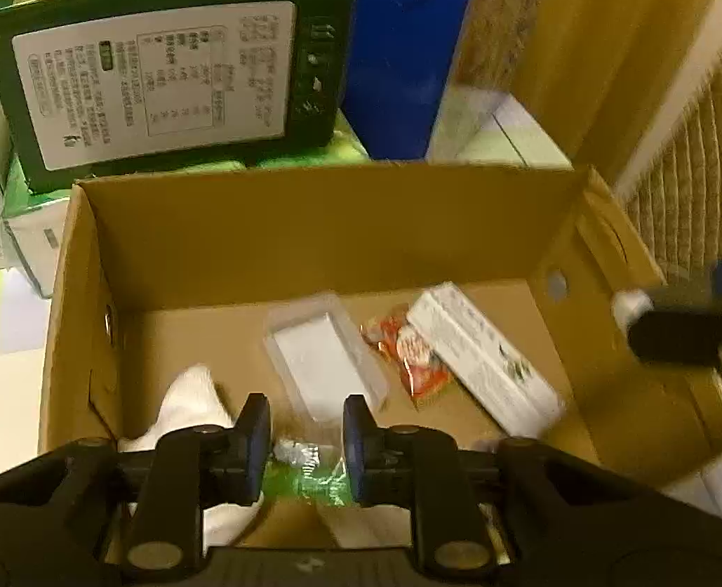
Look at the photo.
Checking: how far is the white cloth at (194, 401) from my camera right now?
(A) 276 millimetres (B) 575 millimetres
(A)
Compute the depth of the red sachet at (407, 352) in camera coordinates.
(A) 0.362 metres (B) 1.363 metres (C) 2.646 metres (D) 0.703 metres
(A)
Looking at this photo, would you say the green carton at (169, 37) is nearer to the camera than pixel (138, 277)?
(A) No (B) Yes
(B)
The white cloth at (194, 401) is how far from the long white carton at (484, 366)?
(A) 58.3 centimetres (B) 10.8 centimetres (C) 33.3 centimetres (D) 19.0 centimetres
(D)
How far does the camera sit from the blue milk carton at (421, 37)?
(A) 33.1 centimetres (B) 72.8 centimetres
(A)
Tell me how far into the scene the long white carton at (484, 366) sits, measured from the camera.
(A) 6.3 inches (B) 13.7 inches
(B)
